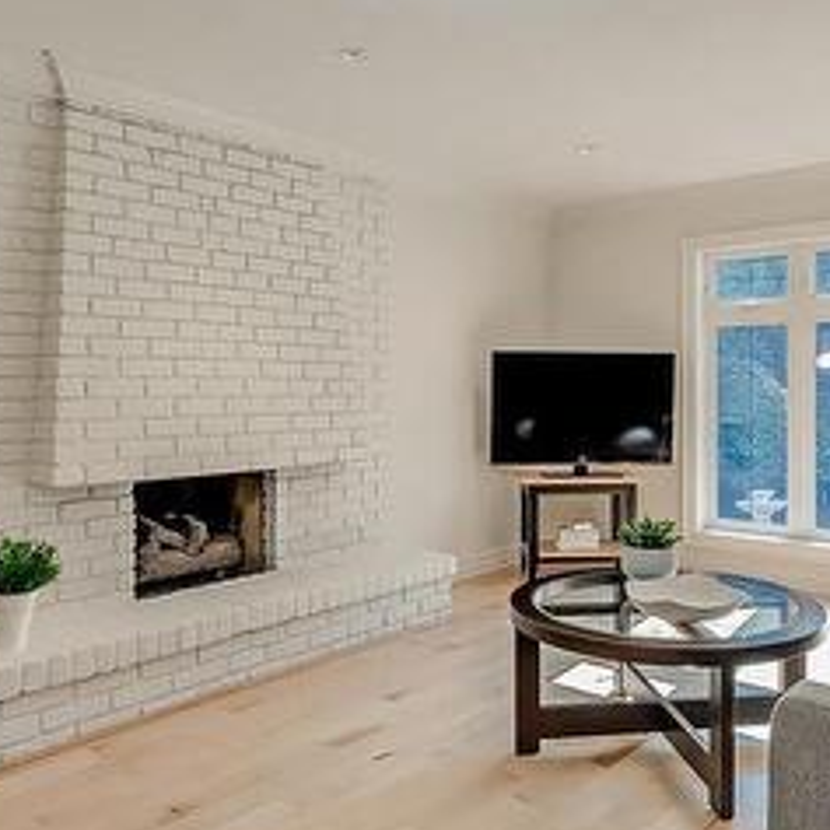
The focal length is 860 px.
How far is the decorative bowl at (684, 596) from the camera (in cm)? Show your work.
Edges: (631, 606), (740, 592)
Actual span ≈ 34.3 cm
Apparent span = √((740 - 631)² + (606 - 592)²) = 110 px
Distance from the camera = focal length · actual span / apparent span = 860 · 34.3 / 110 = 268.2 cm
